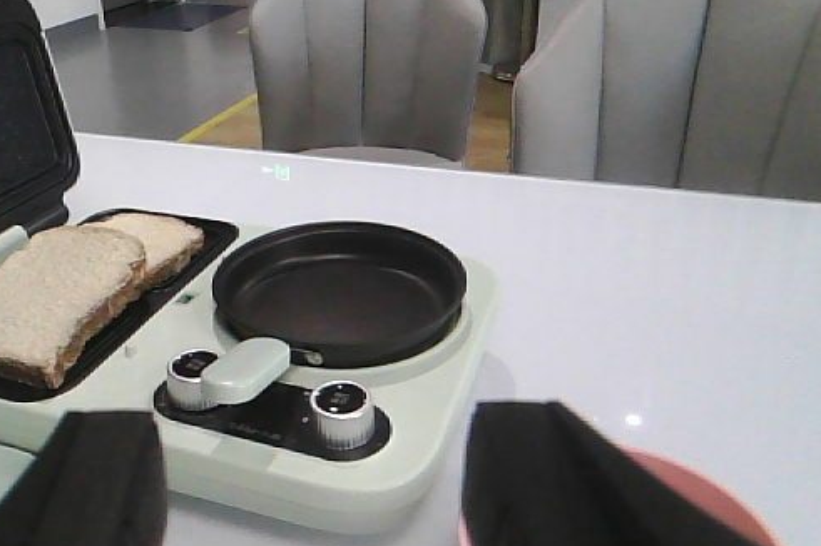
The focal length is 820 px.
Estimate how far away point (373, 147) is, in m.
1.859
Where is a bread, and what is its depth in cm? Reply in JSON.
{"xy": [22, 326], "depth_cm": 49.3}
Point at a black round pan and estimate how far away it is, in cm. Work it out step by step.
Pixel: (353, 293)
Edges: (214, 295), (462, 295)
Size in pixels = 462 - 214 = 248 px
True size ≈ 15.5 cm
Distance = focal length × true size / size in pixels = 820 × 15.5 / 248 = 51.2 cm
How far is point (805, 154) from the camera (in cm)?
109.8
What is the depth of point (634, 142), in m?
1.245
